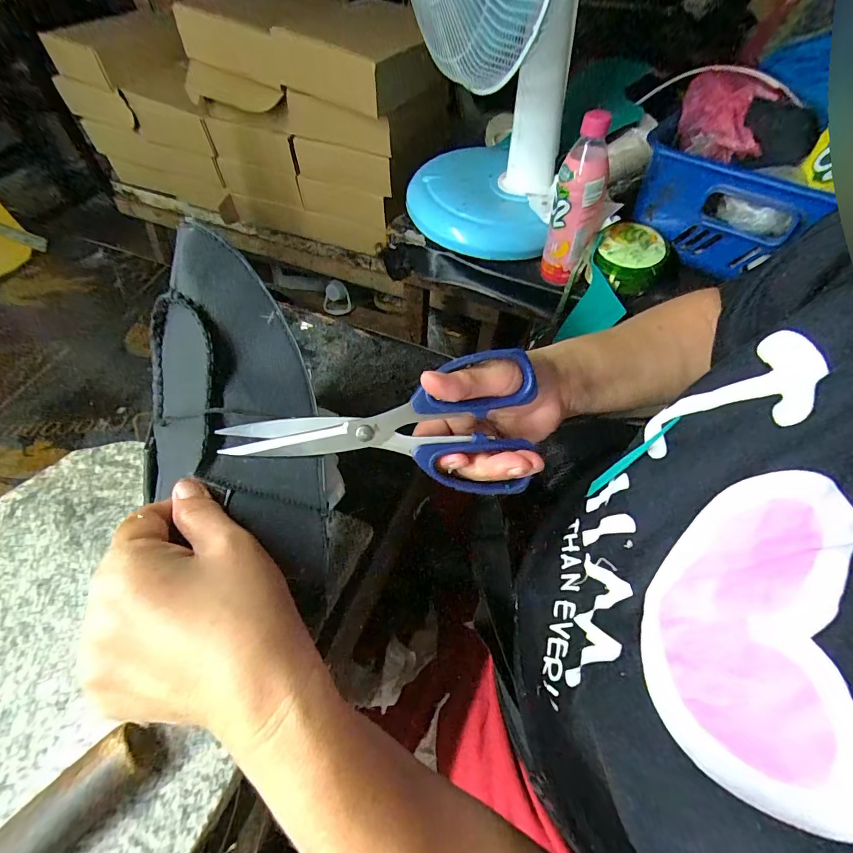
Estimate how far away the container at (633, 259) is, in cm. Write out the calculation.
Edge pixels: (593, 259), (671, 259)
Physical span parallel to the image plane: about 11.2 cm
Span in the image = 671 - 593 = 78 px
Focal length: about 410 px
Distance from the camera = focal length * physical span / span in the image = 410 * 11.2 / 78 = 58.9 cm
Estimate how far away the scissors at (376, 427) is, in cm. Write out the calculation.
Edge pixels: (219, 451), (533, 449)
Physical span parallel to the image plane: about 19.0 cm
Span in the image = sqrt((533 - 219)^2 + (451 - 449)^2) = 314 px
Distance from the camera = focal length * physical span / span in the image = 410 * 19.0 / 314 = 24.8 cm
